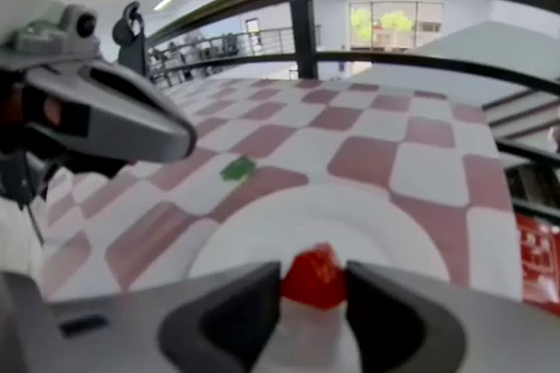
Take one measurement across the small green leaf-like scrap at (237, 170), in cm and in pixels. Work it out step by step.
Actual size: about 4.2 cm
Opposite edges: (224, 179), (252, 160)
Size in pixels = sqrt((252 - 224)^2 + (179 - 160)^2) = 34 px
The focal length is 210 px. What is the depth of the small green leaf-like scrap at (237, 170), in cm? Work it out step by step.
Depth = focal length * actual size / size in pixels = 210 * 4.2 / 34 = 25.9 cm
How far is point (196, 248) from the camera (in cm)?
16.0
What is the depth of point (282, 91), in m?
0.486
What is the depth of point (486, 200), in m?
0.171
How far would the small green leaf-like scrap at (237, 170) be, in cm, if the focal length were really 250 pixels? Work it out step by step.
Depth = focal length * actual size / size in pixels = 250 * 4.2 / 34 = 30.9 cm
